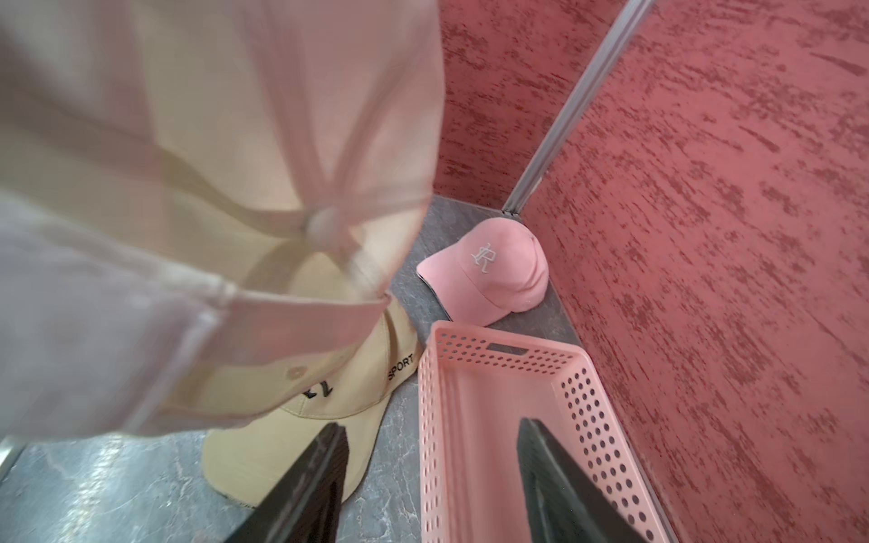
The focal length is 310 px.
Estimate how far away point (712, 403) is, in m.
0.416
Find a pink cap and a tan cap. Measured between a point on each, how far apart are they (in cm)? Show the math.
Pink cap: pixel (488, 273), depth ≈ 52.7 cm
Tan cap: pixel (291, 422), depth ≈ 31.2 cm
Gap in the image plane ≈ 28.0 cm
Depth gap = 52.7 - 31.2 = 21.5 cm
Distance = √(gap in the image plane² + depth gap²) = √(28.0² + 21.5²) = 35.3 cm
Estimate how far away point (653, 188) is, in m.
0.533
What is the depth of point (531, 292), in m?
0.565
